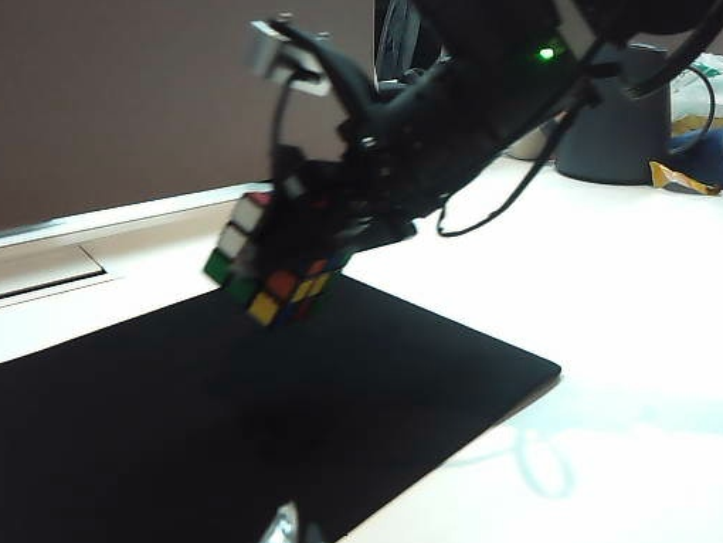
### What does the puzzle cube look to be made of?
Plastic, by the look of it

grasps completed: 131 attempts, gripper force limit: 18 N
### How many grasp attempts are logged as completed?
131 grasp attempts are logged as completed.

### State how much farther from the camera the spot at (623, 129) is than the point at (315, 496). [cm] Reply in plain English.
From the camera, the spot at (623, 129) is more distant than the point at (315, 496) by 51.0 centimeters.

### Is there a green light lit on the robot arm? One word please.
Yes

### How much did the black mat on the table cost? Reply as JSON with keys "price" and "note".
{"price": null, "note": "can't tell the price from a photo"}

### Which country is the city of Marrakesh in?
Morocco

